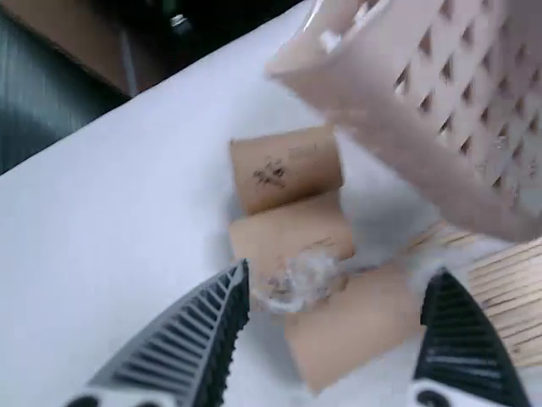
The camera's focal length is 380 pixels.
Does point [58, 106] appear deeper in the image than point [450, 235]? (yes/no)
yes
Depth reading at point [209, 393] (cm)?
roughly 8.5 cm
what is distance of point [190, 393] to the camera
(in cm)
roughly 7.9 cm
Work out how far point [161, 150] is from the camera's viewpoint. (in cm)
roughly 44.3 cm
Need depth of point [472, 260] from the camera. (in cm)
roughly 29.3 cm
